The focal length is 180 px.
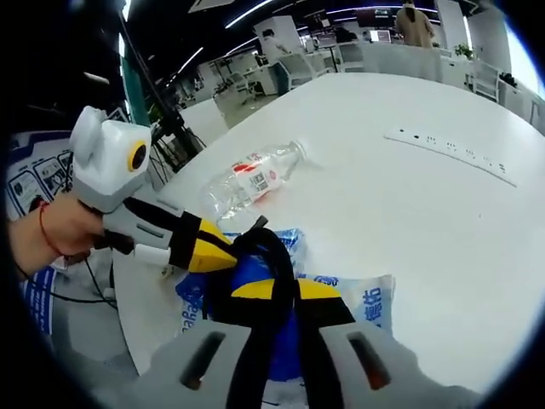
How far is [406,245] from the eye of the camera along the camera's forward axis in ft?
0.470

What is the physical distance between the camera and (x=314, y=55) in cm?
257.4

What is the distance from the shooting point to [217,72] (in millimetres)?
3951

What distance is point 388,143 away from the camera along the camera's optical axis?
25.1cm

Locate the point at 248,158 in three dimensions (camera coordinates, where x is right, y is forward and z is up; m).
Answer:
(-0.046, 0.240, 0.056)

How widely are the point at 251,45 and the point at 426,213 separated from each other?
557.2 centimetres

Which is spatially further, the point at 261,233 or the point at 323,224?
the point at 323,224

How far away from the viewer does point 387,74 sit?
0.559 metres

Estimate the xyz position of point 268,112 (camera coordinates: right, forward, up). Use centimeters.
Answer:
(-4.1, 52.4, 27.4)

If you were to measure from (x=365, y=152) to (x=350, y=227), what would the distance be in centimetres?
14.1

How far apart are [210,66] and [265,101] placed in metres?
2.365

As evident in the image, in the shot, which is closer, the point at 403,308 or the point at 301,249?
the point at 403,308

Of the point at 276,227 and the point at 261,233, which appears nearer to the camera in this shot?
the point at 261,233

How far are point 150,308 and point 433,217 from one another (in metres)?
0.398

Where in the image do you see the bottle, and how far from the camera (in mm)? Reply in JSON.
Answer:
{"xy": [251, 179], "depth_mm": 223}

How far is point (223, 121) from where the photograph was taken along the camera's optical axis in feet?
5.949

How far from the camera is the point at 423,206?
16.1 cm

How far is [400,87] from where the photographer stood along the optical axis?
41.8cm
